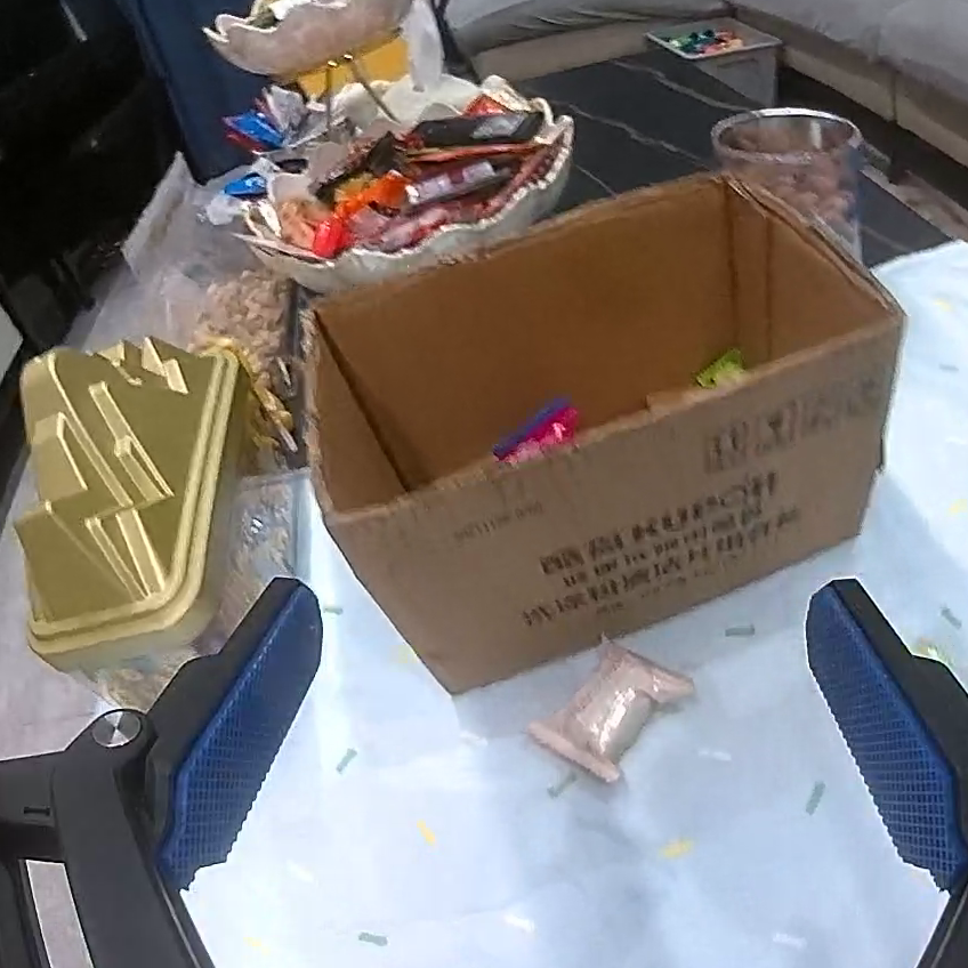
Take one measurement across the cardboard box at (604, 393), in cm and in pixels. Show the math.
True span ~ 20.1 cm
Edges: (544, 225), (682, 608)
Span in the image = sqrt((682 - 544)**2 + (608 - 225)**2) = 407 px
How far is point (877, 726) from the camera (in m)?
0.083
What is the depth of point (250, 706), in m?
0.085
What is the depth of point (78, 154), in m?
1.484
